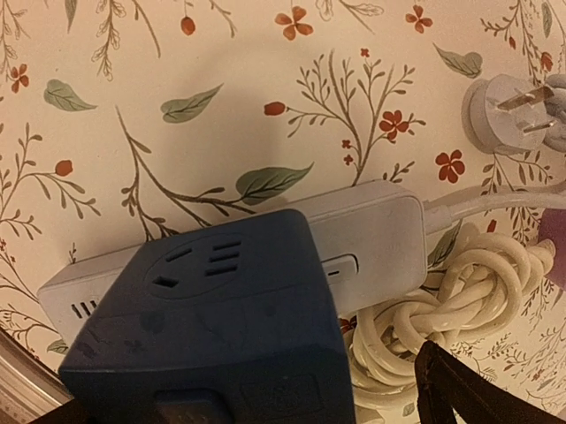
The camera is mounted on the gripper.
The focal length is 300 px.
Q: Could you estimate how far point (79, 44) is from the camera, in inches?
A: roughly 3.8 in
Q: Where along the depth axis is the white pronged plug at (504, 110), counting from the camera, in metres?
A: roughly 0.099 m
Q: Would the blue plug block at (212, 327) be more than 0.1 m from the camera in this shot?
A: no
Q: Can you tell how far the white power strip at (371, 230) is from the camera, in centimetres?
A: roughly 10.3 cm
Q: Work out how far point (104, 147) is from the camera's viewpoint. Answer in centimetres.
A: roughly 11.3 cm
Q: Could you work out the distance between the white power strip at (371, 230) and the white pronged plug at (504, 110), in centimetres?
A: roughly 8.0 cm
